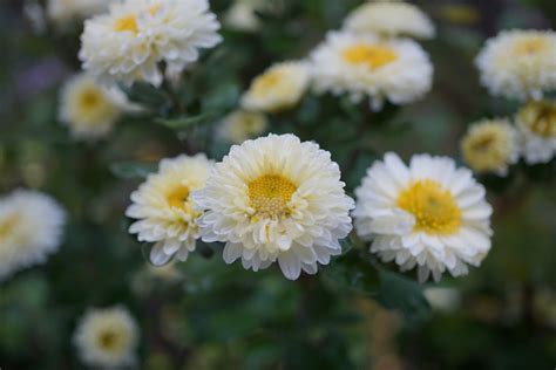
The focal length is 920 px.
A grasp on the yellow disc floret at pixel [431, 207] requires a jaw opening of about 0.8 inches.
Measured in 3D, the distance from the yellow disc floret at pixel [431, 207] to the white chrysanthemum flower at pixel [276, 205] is 2.3 inches.
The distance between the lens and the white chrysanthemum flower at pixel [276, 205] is 9.9 inches.
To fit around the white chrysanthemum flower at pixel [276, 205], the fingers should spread 1.7 inches.
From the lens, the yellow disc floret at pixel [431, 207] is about 11.2 inches away.
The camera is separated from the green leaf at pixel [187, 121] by 11.7 inches.
